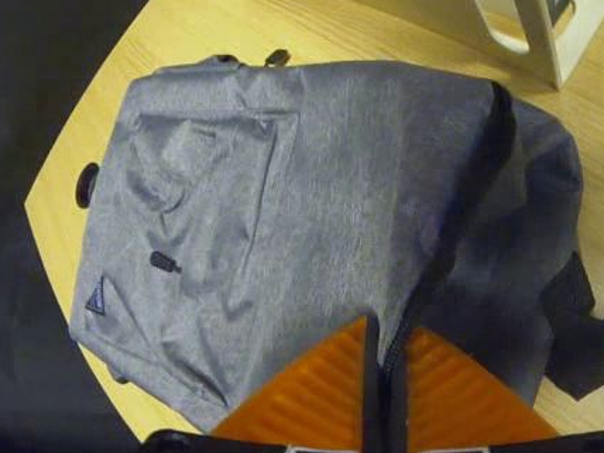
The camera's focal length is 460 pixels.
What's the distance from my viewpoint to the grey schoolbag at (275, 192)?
Roughly 286 mm.
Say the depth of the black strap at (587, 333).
Roughly 184 mm.
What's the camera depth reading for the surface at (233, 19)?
Roughly 389 mm.
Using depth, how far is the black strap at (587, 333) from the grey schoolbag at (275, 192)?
Roughly 204 mm.
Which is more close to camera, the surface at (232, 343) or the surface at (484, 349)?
The surface at (484, 349).
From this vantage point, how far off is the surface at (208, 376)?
Roughly 299 mm.
